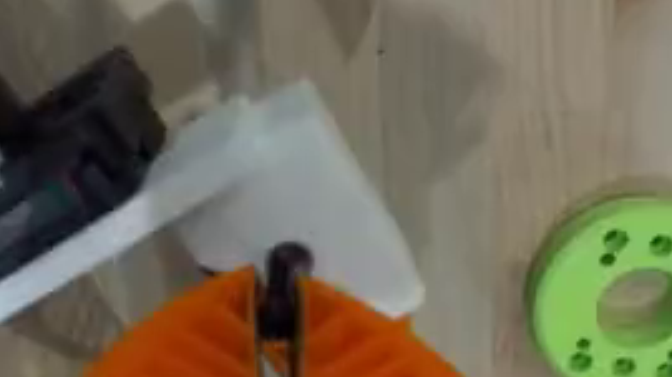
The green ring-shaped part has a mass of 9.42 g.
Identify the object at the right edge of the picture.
It is a lime-green disc with a large central hole and several smaller holes around it.
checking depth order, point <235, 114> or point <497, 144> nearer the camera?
Point <235, 114>.
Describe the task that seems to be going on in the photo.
The gripper seems to be picking up or handling a small dark part on a white piece over a wooden surface.
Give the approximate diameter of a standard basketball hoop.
About 46 cm (18 inches)
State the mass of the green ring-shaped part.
9.42 g
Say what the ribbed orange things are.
They look like the fingers of the gripper.
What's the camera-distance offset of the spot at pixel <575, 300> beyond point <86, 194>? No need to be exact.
Roughly 21 cm.
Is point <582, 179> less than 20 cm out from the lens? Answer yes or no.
No.
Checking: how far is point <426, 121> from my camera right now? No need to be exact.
Roughly 38 cm.
